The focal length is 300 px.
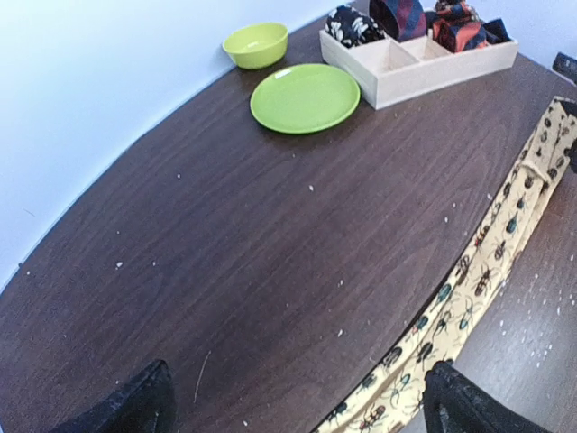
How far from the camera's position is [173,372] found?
263mm

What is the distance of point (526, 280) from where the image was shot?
0.248 metres

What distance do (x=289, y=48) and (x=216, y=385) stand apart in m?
0.530

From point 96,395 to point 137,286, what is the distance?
0.466 feet

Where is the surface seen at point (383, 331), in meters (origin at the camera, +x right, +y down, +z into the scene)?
(0.079, 0.095, 0.256)

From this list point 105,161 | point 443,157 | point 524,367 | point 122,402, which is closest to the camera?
point 122,402

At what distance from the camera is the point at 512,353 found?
22.1 centimetres

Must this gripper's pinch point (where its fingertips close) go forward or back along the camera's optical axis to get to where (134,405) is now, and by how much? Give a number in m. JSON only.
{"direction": "back", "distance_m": 0.026}

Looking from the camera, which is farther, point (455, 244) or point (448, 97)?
point (448, 97)

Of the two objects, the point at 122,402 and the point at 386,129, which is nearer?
the point at 122,402

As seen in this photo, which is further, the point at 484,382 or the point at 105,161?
the point at 105,161

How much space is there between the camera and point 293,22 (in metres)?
0.529

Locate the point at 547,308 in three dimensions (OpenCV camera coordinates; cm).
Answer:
(25.8, 8.5, 23.0)

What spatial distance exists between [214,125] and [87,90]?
207 mm

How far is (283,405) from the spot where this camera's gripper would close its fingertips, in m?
0.180

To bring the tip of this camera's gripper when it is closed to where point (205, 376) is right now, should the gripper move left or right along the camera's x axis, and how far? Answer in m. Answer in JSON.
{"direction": "left", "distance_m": 0.089}

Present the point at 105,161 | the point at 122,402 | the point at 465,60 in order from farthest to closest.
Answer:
the point at 105,161, the point at 465,60, the point at 122,402

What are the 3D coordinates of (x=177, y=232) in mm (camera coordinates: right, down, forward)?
(-140, 8, 339)

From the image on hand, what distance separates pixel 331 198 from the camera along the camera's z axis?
1.072 ft

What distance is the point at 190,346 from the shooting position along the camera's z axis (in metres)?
0.274

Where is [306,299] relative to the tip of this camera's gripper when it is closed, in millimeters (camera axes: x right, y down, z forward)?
(9, 16, 188)

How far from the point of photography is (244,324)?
27.8 cm

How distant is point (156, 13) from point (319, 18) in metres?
0.339

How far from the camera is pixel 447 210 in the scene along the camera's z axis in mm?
299

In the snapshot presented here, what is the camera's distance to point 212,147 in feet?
1.292

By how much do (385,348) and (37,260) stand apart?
510 mm
